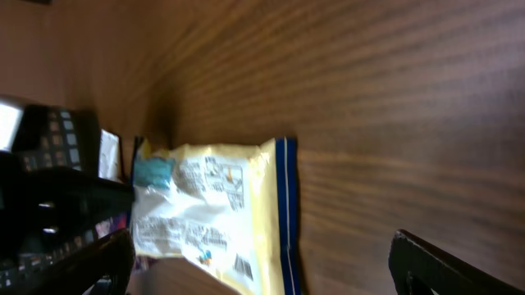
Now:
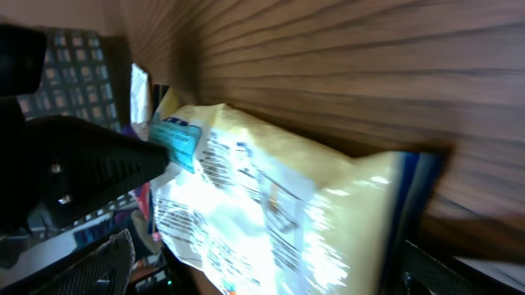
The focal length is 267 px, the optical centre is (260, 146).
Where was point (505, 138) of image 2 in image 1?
[308, 127]
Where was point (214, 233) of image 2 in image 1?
[189, 223]
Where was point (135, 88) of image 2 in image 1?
[105, 150]
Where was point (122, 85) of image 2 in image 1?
[90, 149]
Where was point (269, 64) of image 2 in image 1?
[219, 114]
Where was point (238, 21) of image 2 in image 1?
[199, 93]
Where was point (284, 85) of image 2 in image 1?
[228, 124]
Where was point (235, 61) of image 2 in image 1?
[198, 115]
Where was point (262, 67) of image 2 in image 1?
[215, 116]
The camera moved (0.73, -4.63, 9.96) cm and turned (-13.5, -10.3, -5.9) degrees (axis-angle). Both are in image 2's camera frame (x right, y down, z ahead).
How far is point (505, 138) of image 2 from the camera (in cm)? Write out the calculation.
Match in image 1: (308, 127)
Lens distortion: small
Without the rotation = (308, 127) rotated by (13.5, 10.3, 5.9) degrees = (369, 67)
Parallax in x = 369 - 505 = -136 px
Pixels from centre = 369 - 260 = 109 px
Depth = (focal length × move right - pixels from centre × move ahead) / parallax = (267 × 0.73 - 109 × 9.96) / (-136) = (194.91 - 1085.64) / (-136) = -890.73 / (-136) = 6.5 cm
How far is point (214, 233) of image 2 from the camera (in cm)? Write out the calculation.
Match in image 1: (189, 223)
Lens distortion: small
Without the rotation = (189, 223) rotated by (13.5, 10.3, 5.9) degrees = (236, 152)
Parallax in y = 152 - 233 = -81 px
Pixels from centre = 152 - 146 = 6 px
Depth = (focal length × move down - pixels from centre × move ahead) / parallax = (267 × (-4.63) - 6 × 9.96) / (-81) = (-1236.21 - 59.76) / (-81) = -1295.97 / (-81) = 16.0 cm
